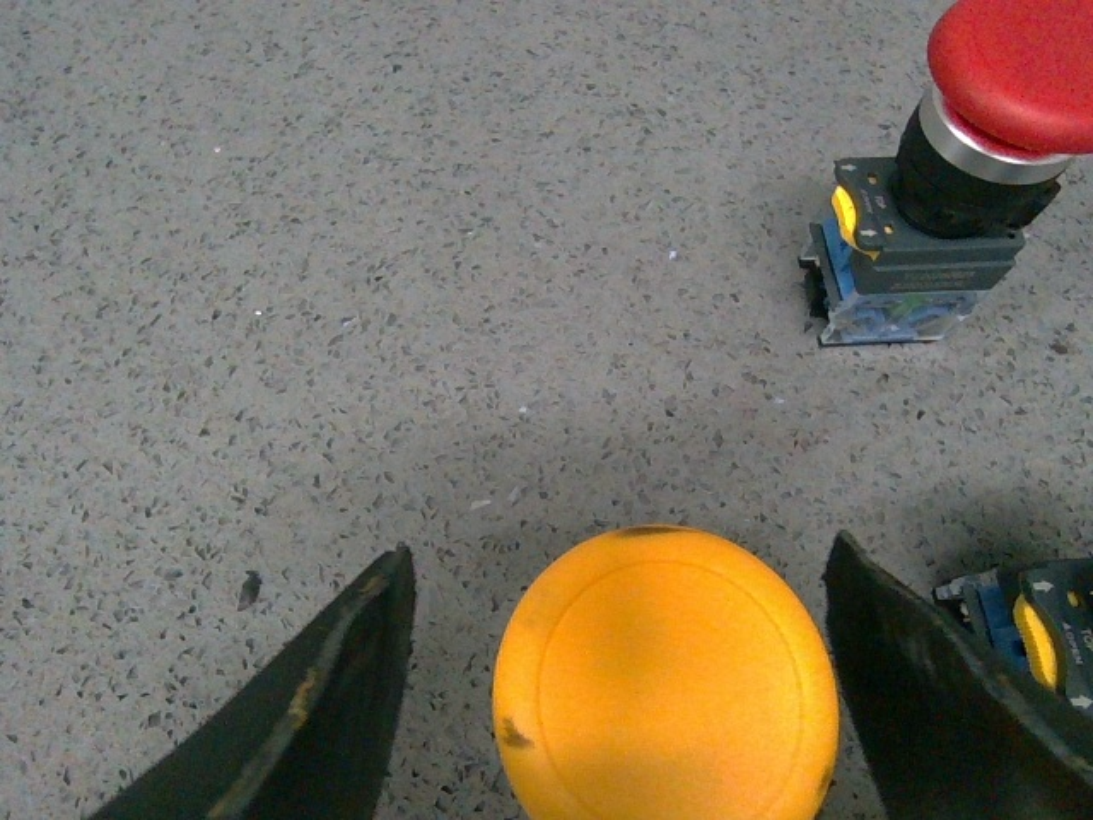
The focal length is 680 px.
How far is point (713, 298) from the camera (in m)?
0.189
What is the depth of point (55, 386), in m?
0.179
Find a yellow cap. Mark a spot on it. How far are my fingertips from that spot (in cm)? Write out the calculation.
Where the fingertips would meet: at (605, 563), depth ≈ 10.2 cm
Yellow cap: at (666, 682), depth ≈ 7.8 cm
Forward = object depth − fingertip depth = 7.8 − 10.2 = -2.4 cm
Right of the fingertips ≈ 0.5 cm
Down from the fingertips ≈ 0.9 cm
Straight-line distance = √(forward² + right² + down²) = √((-2.4)² + 0.5² + 0.9²) = 2.6 cm
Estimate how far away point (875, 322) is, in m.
0.173
